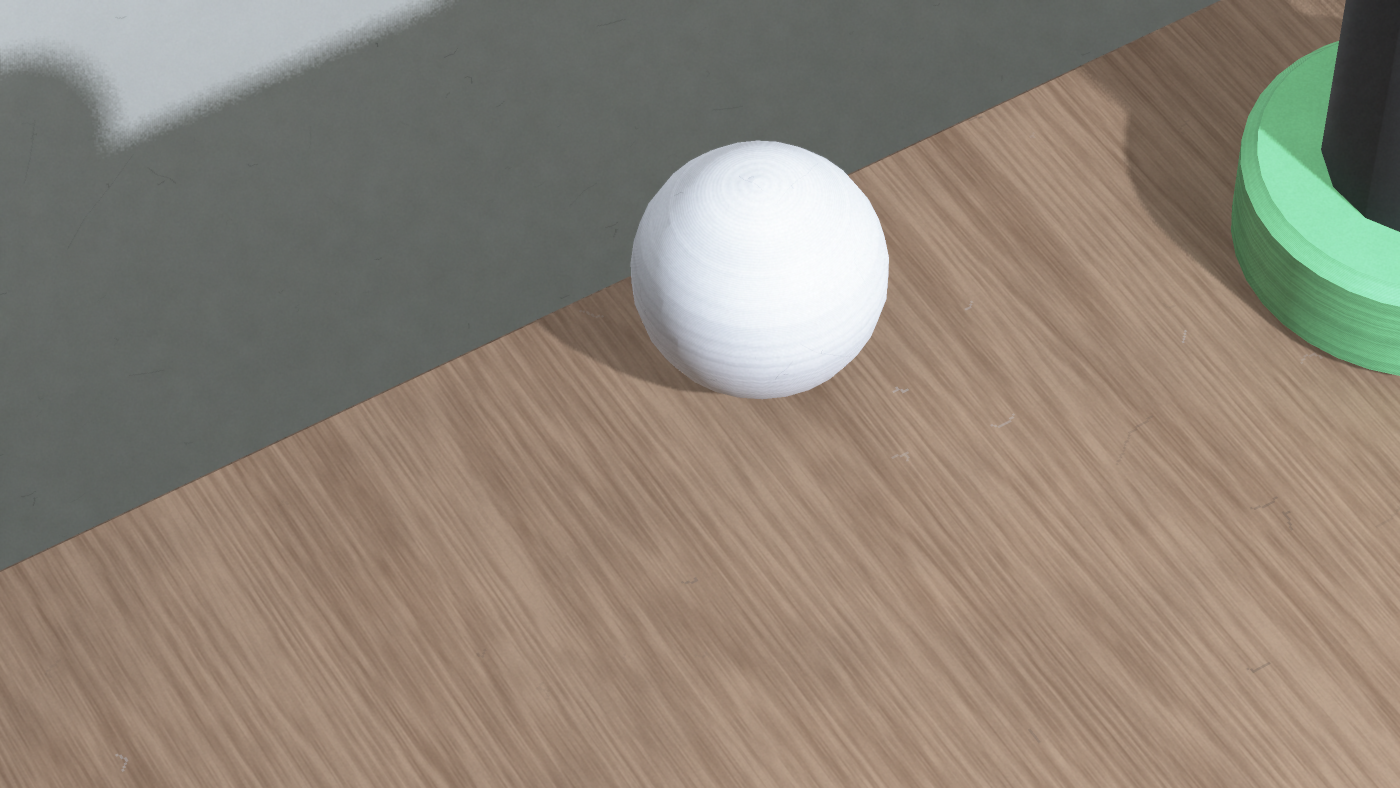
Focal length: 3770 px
distance from camera to the ball seen at 759,270? No need to be exact.
Answer: 0.9 m, roughly.
depth from camera for the spot at 618,265
No need to be exact.
Answer: Around 1.6 m.
what is distance between the ball seen at 759,270 and the spot at 1068,66
No need to be exact.
Answer: Estimated: 0.8 m.
Range to the spot at 360,193? No need to be exact.
Answer: I'd estimate 1.5 m.
Could you check if the spot at 340,39 is closer to the camera than 0.8 m? Reply YES or NO.
Answer: NO
What distance is the spot at 1068,66 from the camera at? No need to be exact.
Answer: Estimated at 1.7 m.
what is distance of the spot at 1272,147 to the camera
No need to be exact.
Answer: I'd say 1.0 m.
